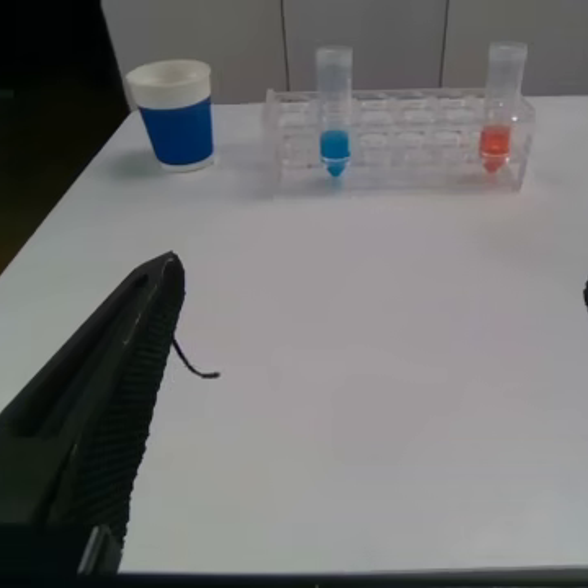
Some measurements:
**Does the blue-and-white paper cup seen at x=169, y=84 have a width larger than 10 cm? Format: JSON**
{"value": false}

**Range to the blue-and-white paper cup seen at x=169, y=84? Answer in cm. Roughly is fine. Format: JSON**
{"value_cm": 47}

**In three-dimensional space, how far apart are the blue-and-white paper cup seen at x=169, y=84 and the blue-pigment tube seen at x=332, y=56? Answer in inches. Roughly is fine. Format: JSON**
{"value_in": 6}

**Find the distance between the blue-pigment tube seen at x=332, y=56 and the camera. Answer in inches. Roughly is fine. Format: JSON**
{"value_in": 18}

